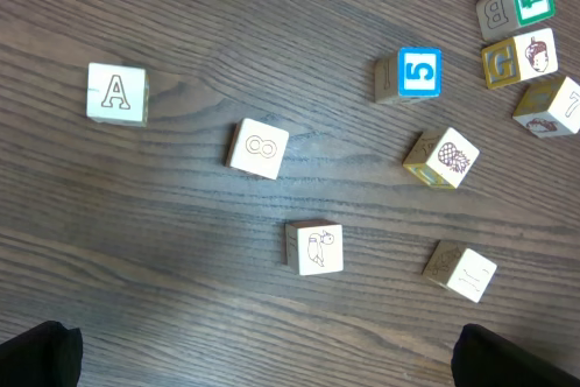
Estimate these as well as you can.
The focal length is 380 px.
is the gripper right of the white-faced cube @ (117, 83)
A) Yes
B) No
A
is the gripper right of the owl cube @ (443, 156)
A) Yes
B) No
B
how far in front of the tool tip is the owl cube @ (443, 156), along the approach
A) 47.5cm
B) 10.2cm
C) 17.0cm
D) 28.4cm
C
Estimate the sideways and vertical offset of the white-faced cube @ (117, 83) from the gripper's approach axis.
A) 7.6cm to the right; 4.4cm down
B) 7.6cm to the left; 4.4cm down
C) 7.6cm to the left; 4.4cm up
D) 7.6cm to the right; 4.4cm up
C
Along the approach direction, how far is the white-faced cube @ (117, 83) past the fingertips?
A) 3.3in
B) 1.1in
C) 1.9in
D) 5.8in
D
